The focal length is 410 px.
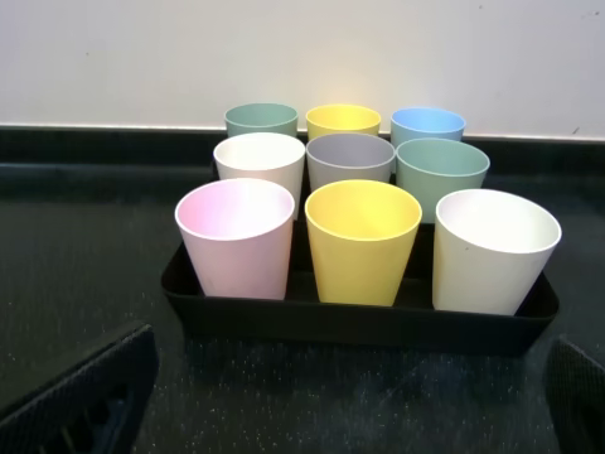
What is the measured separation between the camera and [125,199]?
453 millimetres

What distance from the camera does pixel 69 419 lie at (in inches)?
2.78

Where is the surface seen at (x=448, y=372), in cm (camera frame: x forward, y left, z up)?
(26.1, -9.6, -9.6)

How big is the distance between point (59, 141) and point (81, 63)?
9.4 centimetres

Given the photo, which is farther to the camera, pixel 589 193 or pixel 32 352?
pixel 589 193

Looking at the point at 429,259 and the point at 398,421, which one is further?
the point at 429,259

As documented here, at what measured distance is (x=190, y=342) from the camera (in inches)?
11.39

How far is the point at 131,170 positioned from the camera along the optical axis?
1.648 feet

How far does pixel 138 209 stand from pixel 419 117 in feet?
1.024

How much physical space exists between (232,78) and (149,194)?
0.158 metres

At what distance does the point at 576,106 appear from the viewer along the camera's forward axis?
443 millimetres

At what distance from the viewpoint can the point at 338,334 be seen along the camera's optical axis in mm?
277

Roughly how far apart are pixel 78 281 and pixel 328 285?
0.699ft

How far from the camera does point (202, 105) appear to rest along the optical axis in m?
0.477

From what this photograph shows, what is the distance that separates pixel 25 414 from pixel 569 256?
1.355ft

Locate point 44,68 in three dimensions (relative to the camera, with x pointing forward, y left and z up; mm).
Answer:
(468, 284, 175)

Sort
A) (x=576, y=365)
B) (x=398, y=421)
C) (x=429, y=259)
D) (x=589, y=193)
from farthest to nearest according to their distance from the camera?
(x=589, y=193) → (x=429, y=259) → (x=398, y=421) → (x=576, y=365)

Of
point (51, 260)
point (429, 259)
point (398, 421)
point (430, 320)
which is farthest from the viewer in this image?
point (51, 260)

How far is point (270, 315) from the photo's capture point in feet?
0.884

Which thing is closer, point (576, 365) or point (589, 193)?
point (576, 365)

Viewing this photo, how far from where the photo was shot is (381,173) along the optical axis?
327 mm

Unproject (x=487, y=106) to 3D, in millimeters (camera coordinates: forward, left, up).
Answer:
(451, -211, 137)

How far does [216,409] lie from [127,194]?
0.963ft
